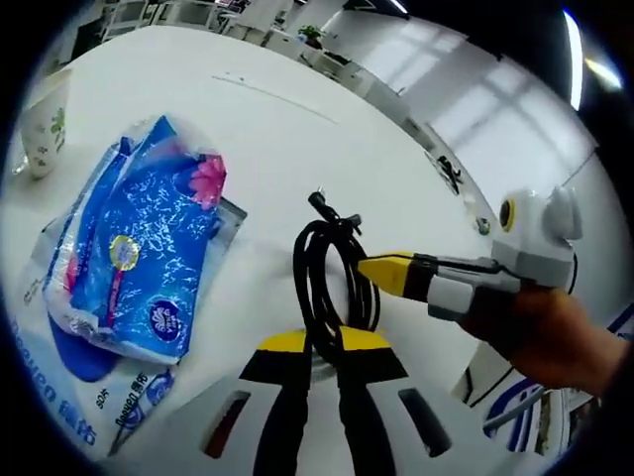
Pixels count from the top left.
the point at (176, 274) vs the white table at (297, 119), which is further away
the white table at (297, 119)
the point at (333, 252) vs the point at (173, 168), which is further away
the point at (333, 252)
the point at (162, 229) vs the point at (487, 168), which is further away
the point at (487, 168)
